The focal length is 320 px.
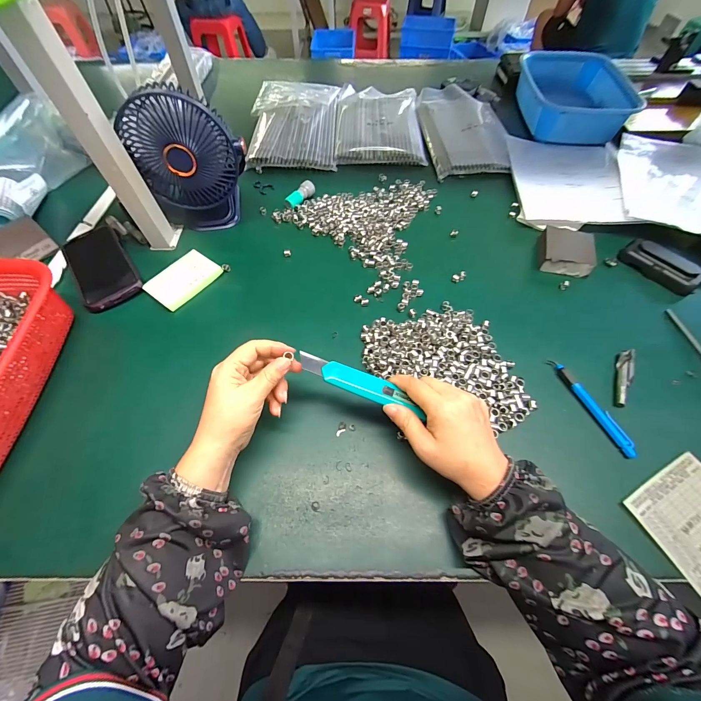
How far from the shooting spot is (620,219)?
1.695ft

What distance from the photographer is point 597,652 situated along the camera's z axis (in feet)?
0.76

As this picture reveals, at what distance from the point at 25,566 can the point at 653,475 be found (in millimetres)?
622

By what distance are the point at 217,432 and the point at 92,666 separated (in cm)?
16.8

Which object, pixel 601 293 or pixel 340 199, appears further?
pixel 340 199

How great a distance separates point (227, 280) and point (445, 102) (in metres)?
0.69

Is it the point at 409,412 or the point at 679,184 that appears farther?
the point at 679,184

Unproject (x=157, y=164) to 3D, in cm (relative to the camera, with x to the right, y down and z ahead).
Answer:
(-27.3, -26.4, 44.7)

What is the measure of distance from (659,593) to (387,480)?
0.22 meters

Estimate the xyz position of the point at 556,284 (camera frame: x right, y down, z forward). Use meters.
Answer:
(0.311, -0.101, 0.477)

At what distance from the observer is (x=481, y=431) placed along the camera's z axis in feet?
0.91

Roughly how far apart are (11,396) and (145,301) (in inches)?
6.98

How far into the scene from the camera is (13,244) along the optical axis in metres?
0.50

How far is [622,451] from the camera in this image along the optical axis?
0.34 metres

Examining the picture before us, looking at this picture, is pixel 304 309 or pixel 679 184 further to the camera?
pixel 679 184

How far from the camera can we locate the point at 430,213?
0.56 meters

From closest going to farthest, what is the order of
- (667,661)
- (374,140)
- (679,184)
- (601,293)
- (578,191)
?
(667,661)
(601,293)
(578,191)
(374,140)
(679,184)

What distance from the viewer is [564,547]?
244mm

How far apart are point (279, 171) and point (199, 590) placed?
0.66m

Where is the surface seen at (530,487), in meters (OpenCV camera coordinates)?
(0.149, 0.114, 0.261)

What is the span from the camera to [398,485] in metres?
0.33

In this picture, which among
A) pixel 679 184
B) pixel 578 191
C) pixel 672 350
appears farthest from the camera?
pixel 679 184

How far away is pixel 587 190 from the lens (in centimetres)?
56.9
